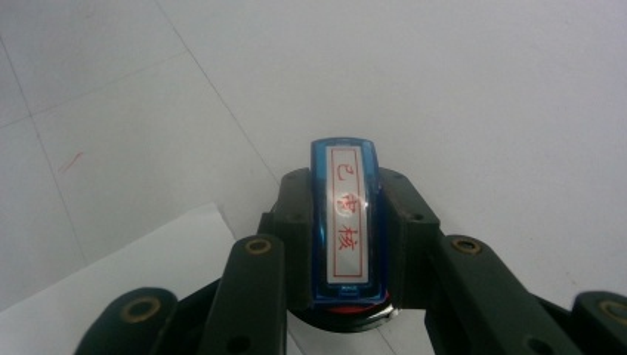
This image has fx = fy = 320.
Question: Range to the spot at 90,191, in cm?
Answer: about 15.6 cm

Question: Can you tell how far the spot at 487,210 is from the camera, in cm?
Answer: about 15.8 cm

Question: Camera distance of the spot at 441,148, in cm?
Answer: about 17.3 cm

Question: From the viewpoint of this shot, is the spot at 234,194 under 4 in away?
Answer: no

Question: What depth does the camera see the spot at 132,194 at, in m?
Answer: about 0.156 m

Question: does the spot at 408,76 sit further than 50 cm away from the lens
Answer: no

